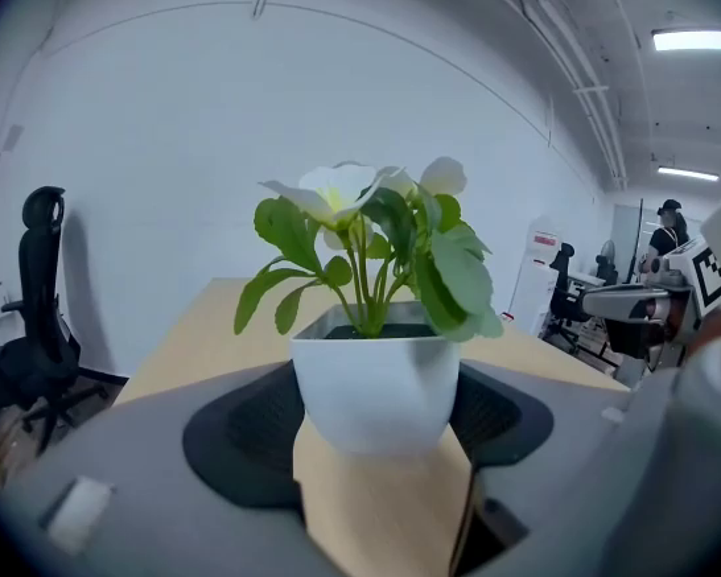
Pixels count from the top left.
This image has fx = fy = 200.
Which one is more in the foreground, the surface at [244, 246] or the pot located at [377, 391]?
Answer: The nearer one is the pot located at [377, 391].
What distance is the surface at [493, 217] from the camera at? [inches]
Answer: The surface at [493, 217] sits about 45.5 in away.
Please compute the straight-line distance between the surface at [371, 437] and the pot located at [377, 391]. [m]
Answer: The distance is about 0.030 m.
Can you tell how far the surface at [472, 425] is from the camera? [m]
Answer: 0.065 m or so.
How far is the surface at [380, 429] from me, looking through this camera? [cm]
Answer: I'd say 7.8 cm.
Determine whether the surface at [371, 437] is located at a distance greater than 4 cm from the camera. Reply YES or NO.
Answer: YES
